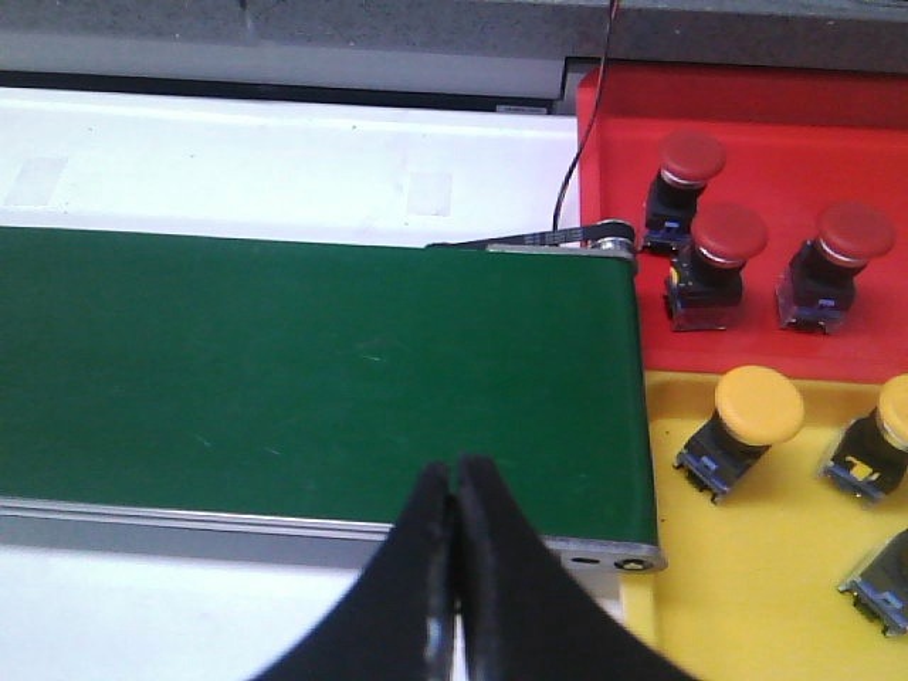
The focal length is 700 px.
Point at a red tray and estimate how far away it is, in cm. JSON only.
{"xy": [815, 141], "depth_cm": 50.6}
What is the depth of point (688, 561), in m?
0.345
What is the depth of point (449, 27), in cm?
46.9
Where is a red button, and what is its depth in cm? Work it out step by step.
Pixel: (727, 230)
Opposite edges: (691, 231), (766, 231)
Apparent size = 766 - 691 = 75 px
Real size ≈ 3.7 cm
Depth = focal length × real size / apparent size = 700 × 3.7 / 75 = 34.5 cm
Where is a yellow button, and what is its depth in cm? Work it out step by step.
Pixel: (758, 403)
Opposite edges: (717, 405), (803, 405)
Apparent size = 803 - 717 = 86 px
Real size ≈ 3.7 cm
Depth = focal length × real size / apparent size = 700 × 3.7 / 86 = 30.1 cm
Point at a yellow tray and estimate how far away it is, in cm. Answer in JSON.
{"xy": [745, 603], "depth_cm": 33.4}
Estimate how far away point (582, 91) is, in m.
0.496
